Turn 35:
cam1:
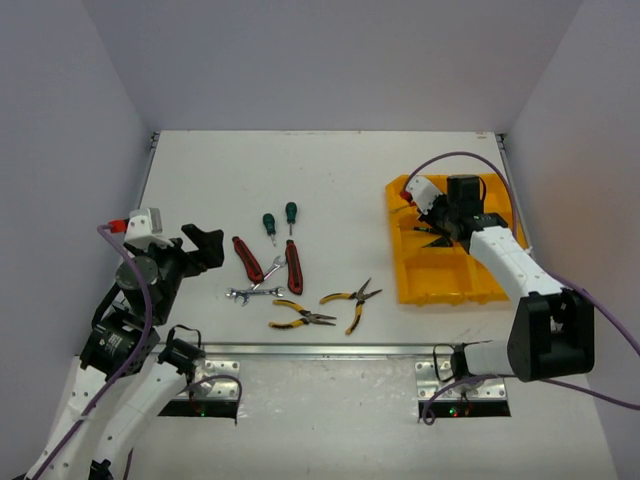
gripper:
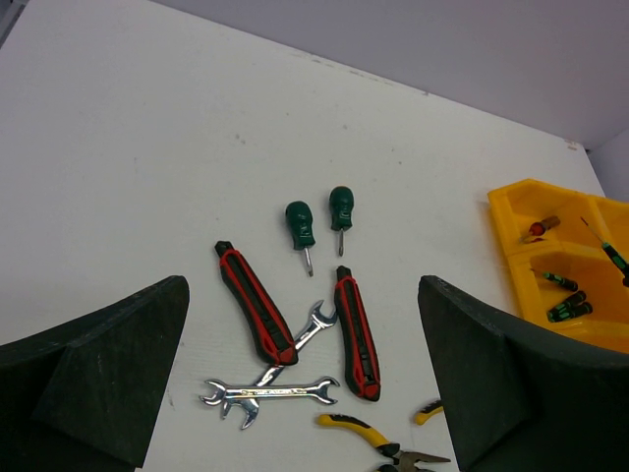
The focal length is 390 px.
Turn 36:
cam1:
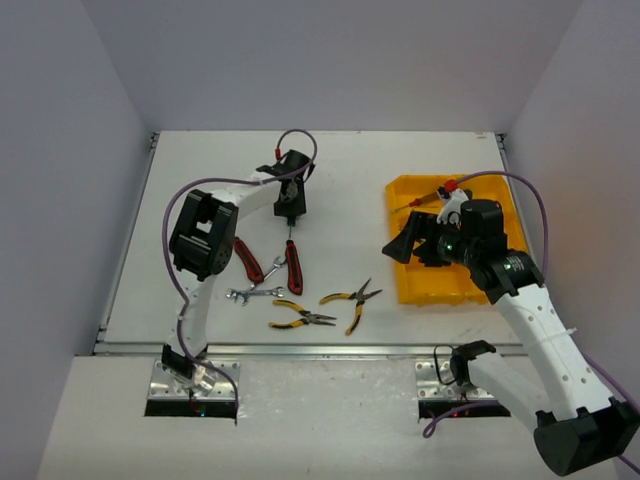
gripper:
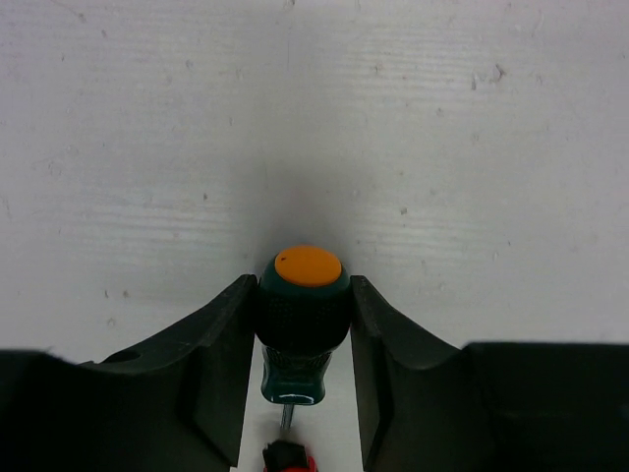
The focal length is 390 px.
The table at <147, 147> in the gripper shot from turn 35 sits 470 millimeters from the camera.
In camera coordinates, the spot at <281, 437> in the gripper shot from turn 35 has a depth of 379 millimeters.
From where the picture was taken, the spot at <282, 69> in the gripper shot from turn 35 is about 628 millimeters away.
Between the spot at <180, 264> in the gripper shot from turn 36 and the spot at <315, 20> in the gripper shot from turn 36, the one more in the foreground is the spot at <315, 20> in the gripper shot from turn 36.
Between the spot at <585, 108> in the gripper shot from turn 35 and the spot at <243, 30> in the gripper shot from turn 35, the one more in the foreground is the spot at <243, 30> in the gripper shot from turn 35.
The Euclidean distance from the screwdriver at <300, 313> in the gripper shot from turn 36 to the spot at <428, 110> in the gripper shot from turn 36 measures 84 millimeters.
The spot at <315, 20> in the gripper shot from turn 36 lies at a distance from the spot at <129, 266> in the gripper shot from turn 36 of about 114 millimeters.
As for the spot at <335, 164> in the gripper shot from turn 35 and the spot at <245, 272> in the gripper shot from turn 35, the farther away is the spot at <335, 164> in the gripper shot from turn 35.
